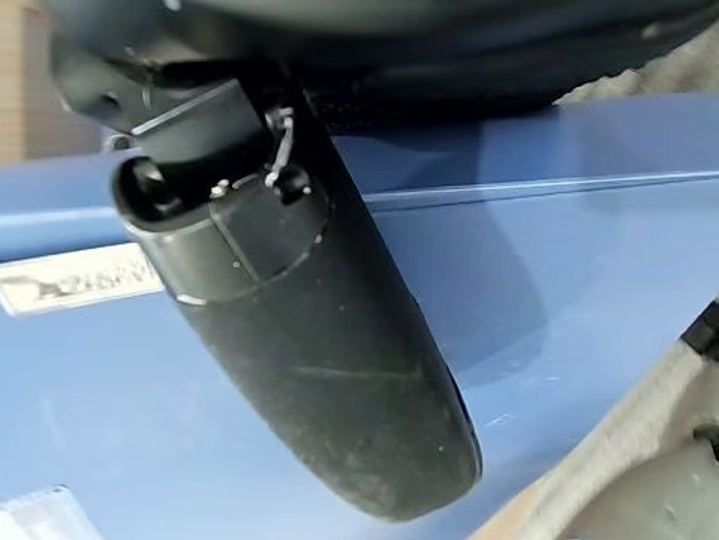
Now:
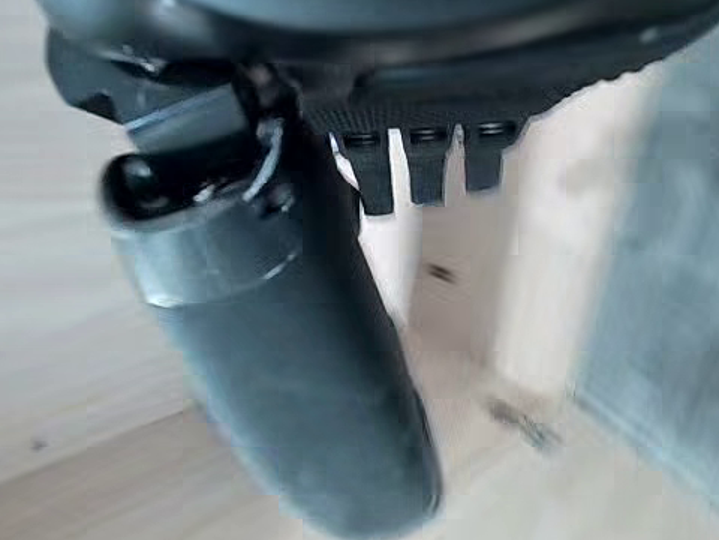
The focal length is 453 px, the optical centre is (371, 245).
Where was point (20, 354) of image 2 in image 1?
out of view
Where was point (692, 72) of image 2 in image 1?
hidden
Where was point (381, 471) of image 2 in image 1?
moved
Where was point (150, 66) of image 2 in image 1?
on the gripper
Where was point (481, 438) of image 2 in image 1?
hidden
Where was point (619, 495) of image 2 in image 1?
hidden
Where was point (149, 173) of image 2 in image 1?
on the gripper
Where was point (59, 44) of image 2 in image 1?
on the gripper
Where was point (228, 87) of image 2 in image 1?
on the gripper
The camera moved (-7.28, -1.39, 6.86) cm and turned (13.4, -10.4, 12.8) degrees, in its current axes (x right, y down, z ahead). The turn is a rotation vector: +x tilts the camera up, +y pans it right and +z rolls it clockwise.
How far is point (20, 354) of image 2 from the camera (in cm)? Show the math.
Same point in image 1: out of view, so can't triangulate
Depth by eye ~ 45.4 cm
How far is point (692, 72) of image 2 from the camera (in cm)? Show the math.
Same point in image 1: hidden, so can't triangulate
Depth by eye ~ 52.9 cm
